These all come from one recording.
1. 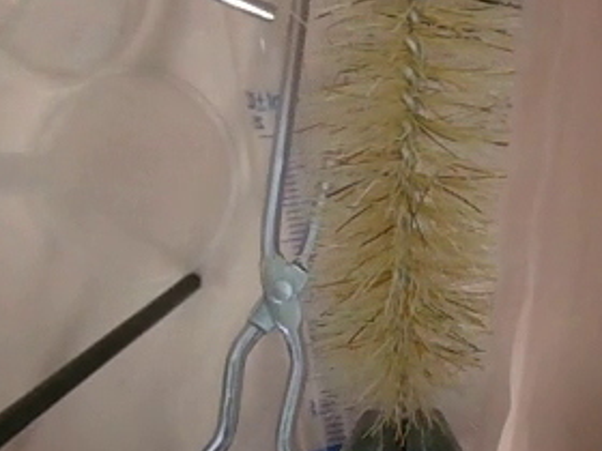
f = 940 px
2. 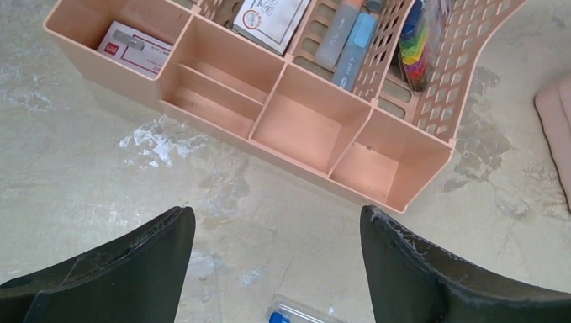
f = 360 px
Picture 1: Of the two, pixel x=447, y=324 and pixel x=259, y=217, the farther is pixel x=259, y=217.
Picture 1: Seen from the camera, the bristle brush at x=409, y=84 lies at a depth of 133 mm.
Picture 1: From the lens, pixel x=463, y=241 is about 139 mm away.
